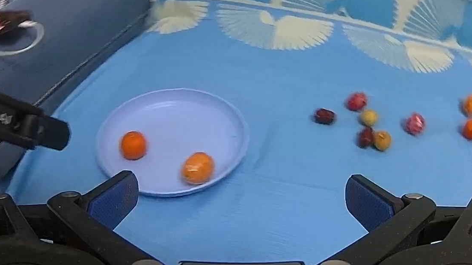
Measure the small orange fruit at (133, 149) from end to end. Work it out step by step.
True size ≈ 3.7 cm
Endpoints: (133, 131), (133, 160)
Apparent size = 160 - 131 = 29 px
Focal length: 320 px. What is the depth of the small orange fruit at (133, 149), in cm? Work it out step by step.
Distance from the camera = focal length · true size / apparent size = 320 · 3.7 / 29 = 40.8 cm
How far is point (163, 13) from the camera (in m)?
0.759
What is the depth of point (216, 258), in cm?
29.4
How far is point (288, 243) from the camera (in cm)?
30.9
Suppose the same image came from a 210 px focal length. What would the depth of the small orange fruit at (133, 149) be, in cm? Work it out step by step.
Distance from the camera = focal length · true size / apparent size = 210 · 3.7 / 29 = 26.8 cm
